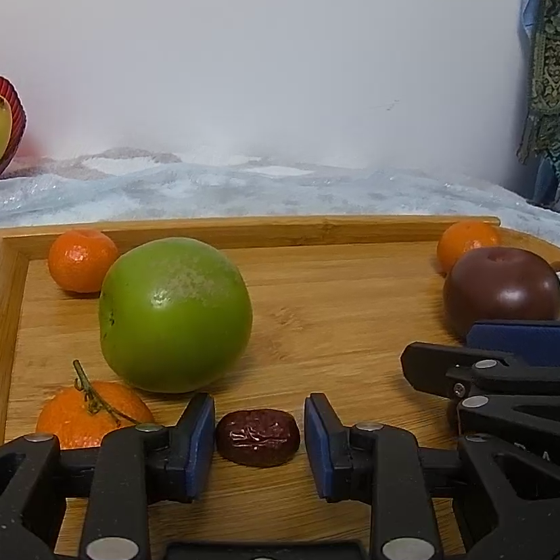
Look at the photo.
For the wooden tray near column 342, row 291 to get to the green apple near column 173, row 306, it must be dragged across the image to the left.
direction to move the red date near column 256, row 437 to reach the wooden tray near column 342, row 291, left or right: right
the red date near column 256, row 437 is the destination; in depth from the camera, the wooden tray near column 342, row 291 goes closer
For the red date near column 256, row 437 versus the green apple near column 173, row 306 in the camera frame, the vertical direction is down.
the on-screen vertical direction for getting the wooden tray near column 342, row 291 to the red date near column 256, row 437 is down
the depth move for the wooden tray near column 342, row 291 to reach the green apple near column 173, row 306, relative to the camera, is closer
